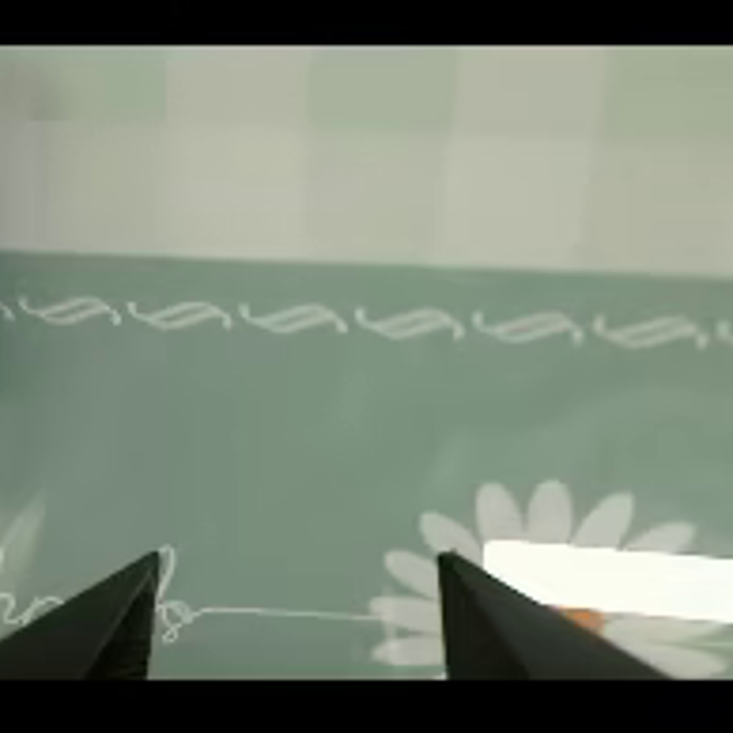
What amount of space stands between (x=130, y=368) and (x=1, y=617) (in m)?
0.12

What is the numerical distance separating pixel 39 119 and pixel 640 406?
0.675 feet

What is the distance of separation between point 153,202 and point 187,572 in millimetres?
134

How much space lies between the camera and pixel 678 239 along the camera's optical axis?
269mm

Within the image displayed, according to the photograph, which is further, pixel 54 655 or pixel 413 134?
pixel 413 134

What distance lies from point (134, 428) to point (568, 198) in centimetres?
15.8

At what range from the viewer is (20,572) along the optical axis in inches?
12.27

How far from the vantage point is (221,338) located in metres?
0.28

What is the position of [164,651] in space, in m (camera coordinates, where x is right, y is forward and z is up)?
(-0.078, 0.324, -0.110)

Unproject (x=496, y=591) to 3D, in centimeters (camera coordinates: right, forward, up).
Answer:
(2.5, 17.0, -4.4)

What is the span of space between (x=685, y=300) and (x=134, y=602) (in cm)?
19.0

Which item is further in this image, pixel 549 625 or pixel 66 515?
pixel 66 515

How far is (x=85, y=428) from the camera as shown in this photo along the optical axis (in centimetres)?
29.1

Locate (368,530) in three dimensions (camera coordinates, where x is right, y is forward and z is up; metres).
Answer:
(0.001, 0.302, -0.058)

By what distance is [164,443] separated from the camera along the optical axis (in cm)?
29.2

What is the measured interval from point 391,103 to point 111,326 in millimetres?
112

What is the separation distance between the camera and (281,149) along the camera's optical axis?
0.854ft

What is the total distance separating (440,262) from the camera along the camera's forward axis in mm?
272

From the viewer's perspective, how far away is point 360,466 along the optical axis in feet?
0.96

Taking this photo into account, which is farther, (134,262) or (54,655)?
(134,262)

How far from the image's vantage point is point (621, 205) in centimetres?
26.7
